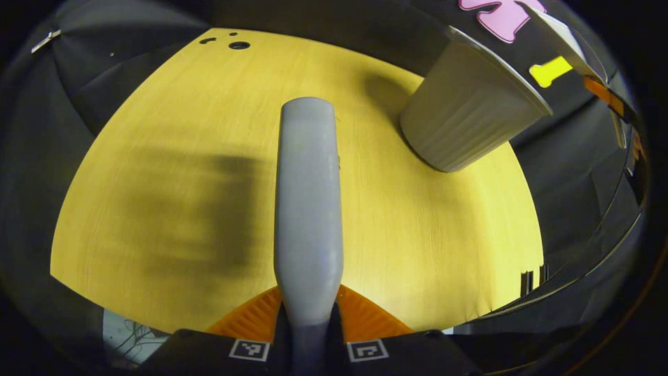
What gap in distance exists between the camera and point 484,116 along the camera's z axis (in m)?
0.246

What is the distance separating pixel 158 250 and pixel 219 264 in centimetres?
7.6

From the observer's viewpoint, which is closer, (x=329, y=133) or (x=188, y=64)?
(x=329, y=133)

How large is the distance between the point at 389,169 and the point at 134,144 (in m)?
0.385

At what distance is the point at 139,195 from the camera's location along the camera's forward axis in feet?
0.645

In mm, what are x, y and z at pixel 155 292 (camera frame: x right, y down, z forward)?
(-186, 130, 157)

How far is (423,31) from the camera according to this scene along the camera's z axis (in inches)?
15.35

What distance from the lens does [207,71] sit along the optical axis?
317 millimetres

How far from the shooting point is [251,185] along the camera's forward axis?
25.5cm

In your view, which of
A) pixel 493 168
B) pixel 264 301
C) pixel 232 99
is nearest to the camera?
pixel 264 301

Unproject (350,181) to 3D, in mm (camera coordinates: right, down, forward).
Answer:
(22, -10, 304)

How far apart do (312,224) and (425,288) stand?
25.6 centimetres

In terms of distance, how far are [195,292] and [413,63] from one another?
2.397 feet

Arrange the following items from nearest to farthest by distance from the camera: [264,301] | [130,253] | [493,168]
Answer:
[264,301] < [130,253] < [493,168]

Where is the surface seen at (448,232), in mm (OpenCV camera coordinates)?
(187, 82, 325)

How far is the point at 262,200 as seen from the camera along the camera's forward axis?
0.251m

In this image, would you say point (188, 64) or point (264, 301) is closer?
point (264, 301)

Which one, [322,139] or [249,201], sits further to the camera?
[249,201]

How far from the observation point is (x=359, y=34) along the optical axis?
17.13 inches

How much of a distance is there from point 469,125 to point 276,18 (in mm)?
507

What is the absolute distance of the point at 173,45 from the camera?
1.188ft

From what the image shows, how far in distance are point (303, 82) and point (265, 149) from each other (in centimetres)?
19.2

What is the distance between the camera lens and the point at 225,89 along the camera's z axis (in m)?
0.310
